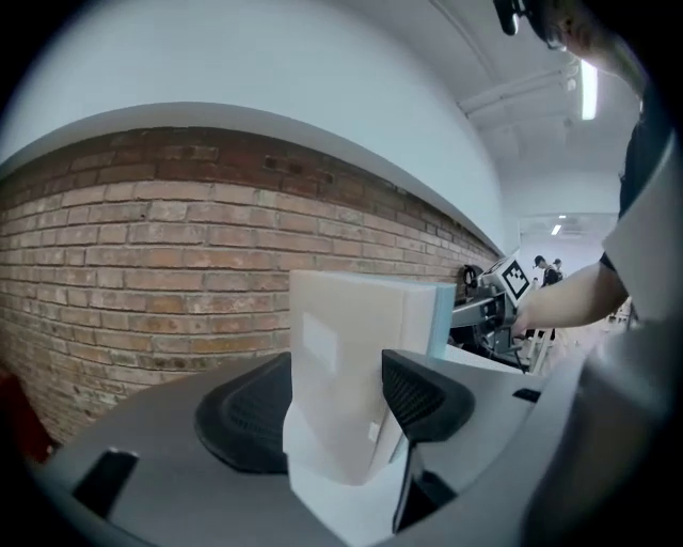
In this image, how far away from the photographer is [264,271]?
0.423 metres

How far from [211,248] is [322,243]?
1.042ft

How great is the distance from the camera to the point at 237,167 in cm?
35.9

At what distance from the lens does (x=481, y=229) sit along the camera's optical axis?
95.7cm

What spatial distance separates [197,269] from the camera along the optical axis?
337 mm

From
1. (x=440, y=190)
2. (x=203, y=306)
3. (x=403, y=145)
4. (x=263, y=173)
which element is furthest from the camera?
(x=440, y=190)

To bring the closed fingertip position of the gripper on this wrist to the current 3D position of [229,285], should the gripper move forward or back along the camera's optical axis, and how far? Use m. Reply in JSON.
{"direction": "forward", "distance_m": 0.270}

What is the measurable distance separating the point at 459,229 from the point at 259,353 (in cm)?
141.1

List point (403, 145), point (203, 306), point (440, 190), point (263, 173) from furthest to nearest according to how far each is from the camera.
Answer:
point (440, 190), point (403, 145), point (263, 173), point (203, 306)

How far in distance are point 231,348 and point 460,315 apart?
533mm

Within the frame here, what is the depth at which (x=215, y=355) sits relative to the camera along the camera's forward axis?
0.360m

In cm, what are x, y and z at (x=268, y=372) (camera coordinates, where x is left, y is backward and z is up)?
(3.2, -6.6, -4.7)

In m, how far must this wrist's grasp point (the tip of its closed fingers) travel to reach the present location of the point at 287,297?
0.382

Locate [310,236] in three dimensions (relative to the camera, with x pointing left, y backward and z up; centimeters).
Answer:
(8.2, -48.2, 11.4)

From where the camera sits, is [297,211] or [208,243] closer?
[208,243]

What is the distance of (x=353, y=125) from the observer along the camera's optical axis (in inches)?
14.36

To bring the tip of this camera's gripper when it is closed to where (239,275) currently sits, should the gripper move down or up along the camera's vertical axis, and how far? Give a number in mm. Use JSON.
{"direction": "up", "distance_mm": 50}

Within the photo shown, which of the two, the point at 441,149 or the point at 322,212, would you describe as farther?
the point at 441,149

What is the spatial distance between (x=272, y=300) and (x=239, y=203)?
11.23 inches

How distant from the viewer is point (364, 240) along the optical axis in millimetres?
584

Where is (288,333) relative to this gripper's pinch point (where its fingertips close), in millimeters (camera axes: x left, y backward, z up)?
(155, -355, -131)

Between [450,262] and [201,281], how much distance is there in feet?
4.189

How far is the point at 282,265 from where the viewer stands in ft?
1.467

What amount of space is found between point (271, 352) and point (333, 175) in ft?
1.993

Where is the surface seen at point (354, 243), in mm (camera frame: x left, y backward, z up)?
(-64, -563, 109)

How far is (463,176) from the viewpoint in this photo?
30.47 inches

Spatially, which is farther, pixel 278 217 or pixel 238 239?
pixel 278 217
